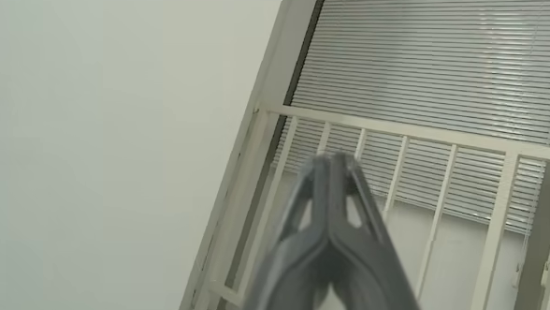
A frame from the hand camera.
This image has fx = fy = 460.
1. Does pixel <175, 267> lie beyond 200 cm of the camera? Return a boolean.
False
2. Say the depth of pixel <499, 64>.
125 cm
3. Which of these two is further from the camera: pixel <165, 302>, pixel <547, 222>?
Pixel <165, 302>
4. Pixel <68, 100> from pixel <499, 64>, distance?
116 cm
